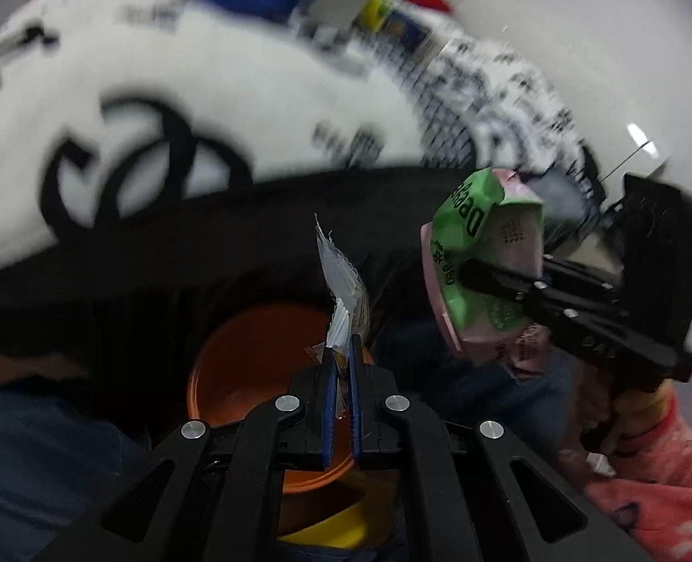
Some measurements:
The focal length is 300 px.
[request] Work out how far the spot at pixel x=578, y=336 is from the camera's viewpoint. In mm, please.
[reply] 103 mm.
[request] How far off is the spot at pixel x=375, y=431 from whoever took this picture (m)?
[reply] 0.069 m.
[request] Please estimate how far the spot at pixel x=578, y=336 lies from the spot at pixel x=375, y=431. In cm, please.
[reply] 10.3 cm.
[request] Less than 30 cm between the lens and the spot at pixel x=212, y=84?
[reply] Yes.
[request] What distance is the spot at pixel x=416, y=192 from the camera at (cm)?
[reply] 25.8 cm.
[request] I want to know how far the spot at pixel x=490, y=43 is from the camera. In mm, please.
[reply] 865 mm.
